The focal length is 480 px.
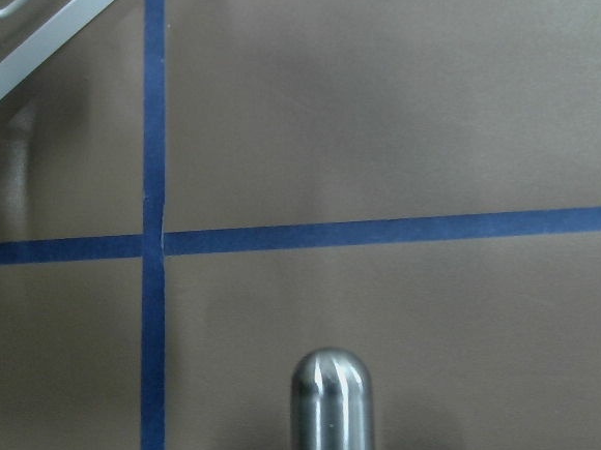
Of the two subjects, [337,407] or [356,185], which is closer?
[337,407]

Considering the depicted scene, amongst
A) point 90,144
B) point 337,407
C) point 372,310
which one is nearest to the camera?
point 337,407

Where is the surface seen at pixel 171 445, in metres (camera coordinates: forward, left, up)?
(0.184, 0.050, -0.085)

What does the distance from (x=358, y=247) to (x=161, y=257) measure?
81 mm

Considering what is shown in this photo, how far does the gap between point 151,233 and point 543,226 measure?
0.158 meters

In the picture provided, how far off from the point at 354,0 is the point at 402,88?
0.153ft

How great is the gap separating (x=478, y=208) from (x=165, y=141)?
0.438ft

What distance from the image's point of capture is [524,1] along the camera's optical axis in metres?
0.208

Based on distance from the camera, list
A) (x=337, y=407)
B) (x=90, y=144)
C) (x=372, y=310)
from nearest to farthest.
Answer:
(x=337, y=407) < (x=372, y=310) < (x=90, y=144)

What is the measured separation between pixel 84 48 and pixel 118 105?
0.034 m

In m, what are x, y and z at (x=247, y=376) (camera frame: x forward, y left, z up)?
(0.187, 0.021, -0.059)

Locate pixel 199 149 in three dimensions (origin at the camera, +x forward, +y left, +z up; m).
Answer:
(0.207, 0.043, 0.032)

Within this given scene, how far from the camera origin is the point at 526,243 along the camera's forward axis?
0.188 m

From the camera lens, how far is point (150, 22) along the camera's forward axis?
220 millimetres

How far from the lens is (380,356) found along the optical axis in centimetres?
18.4

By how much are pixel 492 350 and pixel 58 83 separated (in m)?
0.217

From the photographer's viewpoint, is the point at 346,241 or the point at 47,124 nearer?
the point at 346,241

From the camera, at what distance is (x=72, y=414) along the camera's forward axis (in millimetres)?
189

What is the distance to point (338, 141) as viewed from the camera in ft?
0.664

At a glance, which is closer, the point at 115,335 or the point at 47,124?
the point at 115,335

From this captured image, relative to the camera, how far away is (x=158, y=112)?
0.212 meters

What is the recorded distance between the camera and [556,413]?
176 millimetres

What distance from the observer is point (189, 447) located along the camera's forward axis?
0.183m
